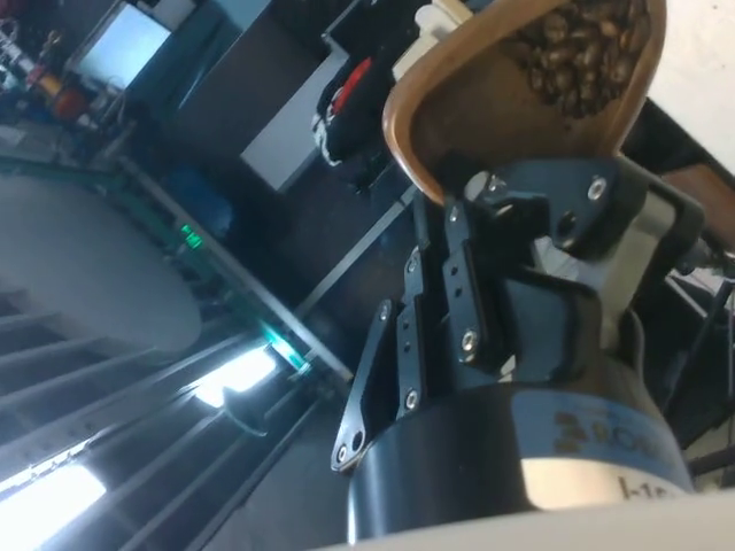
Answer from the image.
Q1. Camera-to-spot at (312, 273) range? Reply in plain English.
A1. The depth is 4.31m.

Q2. So which is further, the spot at (384, 211) or the spot at (656, 160)? Reply in plain English.
A2. It's the spot at (384, 211).

Q3. Which one is closer to the lens, the spot at (207, 529) or the spot at (223, 109), in this image? Reply in plain English.
A3. It looks like the spot at (207, 529) is nearer.

Q4. What is the direct line distance between the spot at (312, 273) and the spot at (139, 519)? Reply in plain English.
A4. Somewhere around 2.01m.

